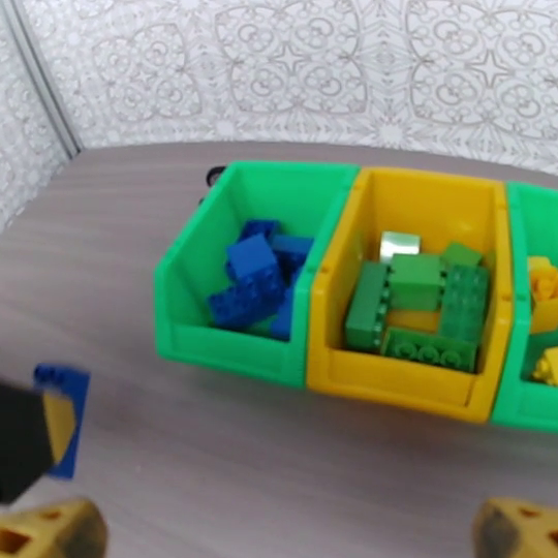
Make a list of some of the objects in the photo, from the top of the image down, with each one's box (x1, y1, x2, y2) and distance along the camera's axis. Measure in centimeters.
- green plastic bin: [154, 161, 360, 386], 37.1 cm
- yellow plastic bin: [307, 168, 514, 423], 32.9 cm
- blue toy brick: [238, 219, 280, 242], 39.4 cm
- blue toy brick: [227, 234, 279, 280], 32.5 cm
- blue toy brick: [271, 235, 314, 276], 35.1 cm
- green toy brick: [442, 242, 483, 267], 34.0 cm
- green toy brick: [389, 253, 446, 311], 30.8 cm
- yellow toy brick: [528, 256, 553, 272], 29.6 cm
- green toy brick: [344, 261, 390, 351], 29.4 cm
- green toy brick: [438, 266, 490, 344], 29.7 cm
- blue toy brick: [207, 267, 285, 330], 34.1 cm
- blue toy brick: [270, 287, 293, 341], 30.5 cm
- green toy brick: [381, 328, 477, 372], 29.0 cm
- blue toy brick: [33, 363, 90, 479], 21.8 cm

